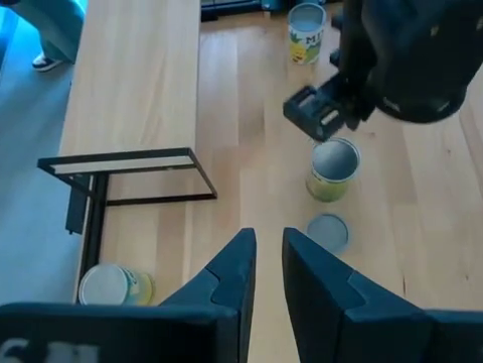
(1) How far ahead, along the approach direction, is the can at (335, 154) from the gripper fingers? Use cm. No need to be exact. Say it as you would aloud.
Solution: thirty-five centimetres
(2) Is the can at (335, 154) left or right of the robot hand?
Solution: right
